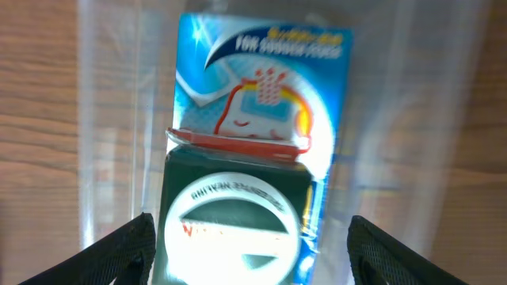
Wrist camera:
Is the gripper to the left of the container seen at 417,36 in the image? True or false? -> true
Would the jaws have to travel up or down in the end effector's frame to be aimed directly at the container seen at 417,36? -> up
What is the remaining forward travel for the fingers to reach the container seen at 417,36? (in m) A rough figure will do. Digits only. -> 0.13
